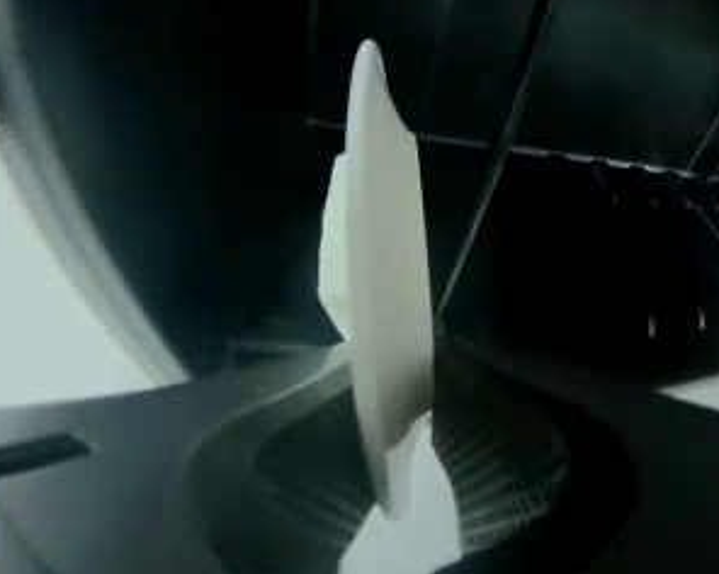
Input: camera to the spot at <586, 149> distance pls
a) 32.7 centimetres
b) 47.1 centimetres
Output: a)
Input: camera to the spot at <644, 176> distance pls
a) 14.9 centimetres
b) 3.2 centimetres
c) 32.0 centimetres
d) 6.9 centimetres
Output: c)
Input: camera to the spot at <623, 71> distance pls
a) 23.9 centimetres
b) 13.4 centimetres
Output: a)
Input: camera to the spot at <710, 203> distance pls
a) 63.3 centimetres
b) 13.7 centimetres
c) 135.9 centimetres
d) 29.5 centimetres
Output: d)
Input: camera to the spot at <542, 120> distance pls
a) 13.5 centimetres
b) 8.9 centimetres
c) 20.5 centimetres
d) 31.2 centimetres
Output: d)
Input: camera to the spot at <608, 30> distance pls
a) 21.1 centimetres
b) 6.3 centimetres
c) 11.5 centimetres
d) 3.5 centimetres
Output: a)
